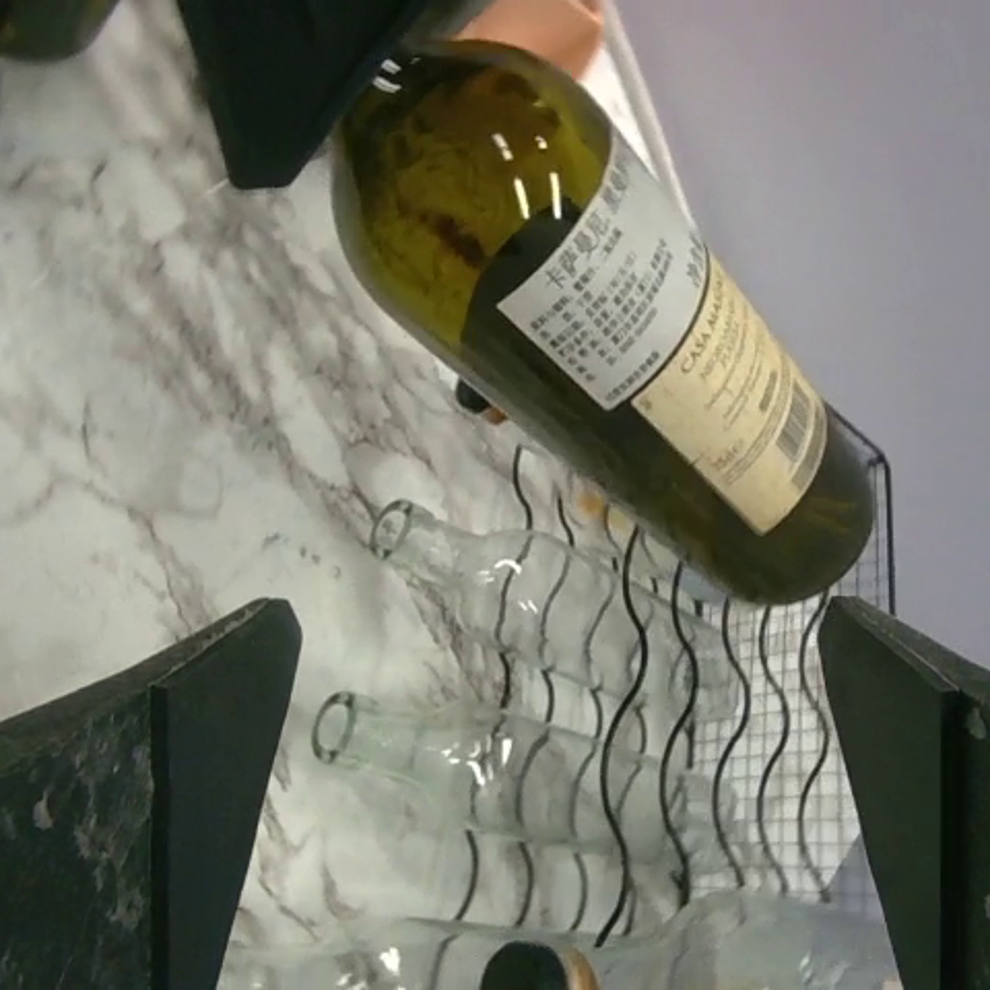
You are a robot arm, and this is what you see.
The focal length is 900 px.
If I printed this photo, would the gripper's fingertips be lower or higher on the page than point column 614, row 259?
In the photo, the gripper's fingertips appear lower than point column 614, row 259.
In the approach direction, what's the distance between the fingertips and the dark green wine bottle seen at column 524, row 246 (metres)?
0.093 m from the fingertips.
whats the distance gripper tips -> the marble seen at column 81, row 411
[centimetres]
That's about 30.2 cm.
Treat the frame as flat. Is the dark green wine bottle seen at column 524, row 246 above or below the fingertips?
In the frame, the dark green wine bottle seen at column 524, row 246 is above the fingertips.
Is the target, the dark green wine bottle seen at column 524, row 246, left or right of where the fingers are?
Easy: left.
